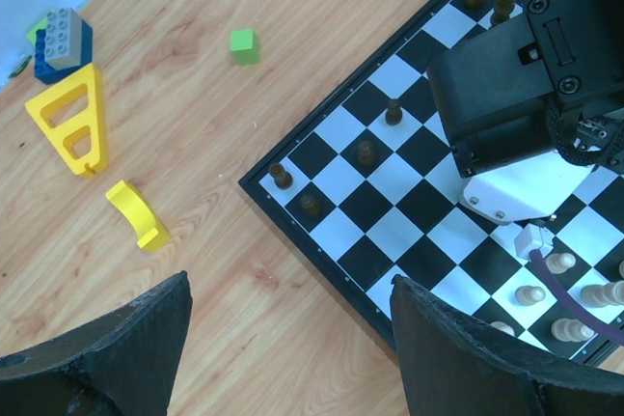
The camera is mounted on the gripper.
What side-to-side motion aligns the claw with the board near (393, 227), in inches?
Roughly 3.4 inches to the right.
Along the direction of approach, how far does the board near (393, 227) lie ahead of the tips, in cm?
Around 15.4 centimetres to go.
